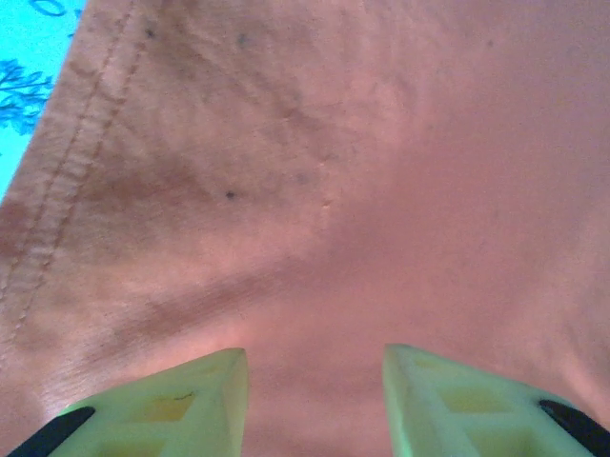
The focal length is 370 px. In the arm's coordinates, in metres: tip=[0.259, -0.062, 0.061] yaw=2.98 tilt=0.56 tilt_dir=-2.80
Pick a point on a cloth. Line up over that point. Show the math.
Cloth: at (308, 185)
Spot straight below the gripper: (251, 303)
Gap right in the picture: about 0.023 m
Gap up in the picture: about 0.042 m
Picture right, in the arm's axes = (cos(yaw), sin(yaw)) = (cos(2.98), sin(2.98)) = (-0.987, 0.161)
Picture up, in the arm's axes = (-sin(yaw), cos(yaw)) = (-0.161, -0.987)
Move = gap right * picture right + gap up * picture up = 0.023 * (-0.987, 0.161) + 0.042 * (-0.161, -0.987) = (-0.029, -0.038) m
New position = tip + move = (0.259, -0.062) + (-0.029, -0.038) = (0.230, -0.100) m
Length of the move = sqrt((-0.029)^2 + (-0.038)^2) = 0.048 m
Lined up before moving (within 0.02 m)? 0.048 >= 0.02, so no
